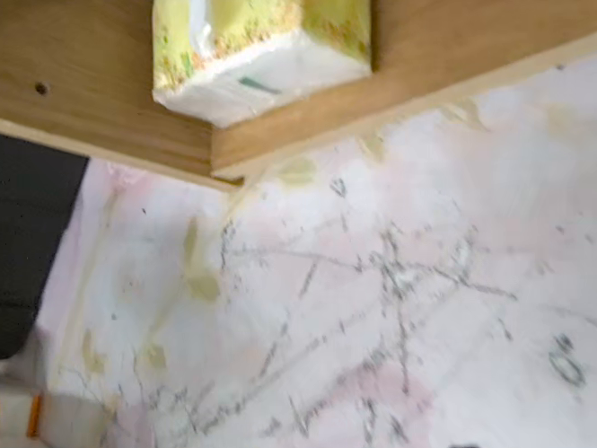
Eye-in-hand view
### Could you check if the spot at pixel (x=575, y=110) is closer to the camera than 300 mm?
yes

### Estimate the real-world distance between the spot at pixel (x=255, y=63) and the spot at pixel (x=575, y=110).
~110 mm

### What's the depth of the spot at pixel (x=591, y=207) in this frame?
~183 mm

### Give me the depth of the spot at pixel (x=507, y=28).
~188 mm

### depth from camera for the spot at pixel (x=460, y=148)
~219 mm

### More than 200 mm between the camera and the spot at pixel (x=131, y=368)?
yes

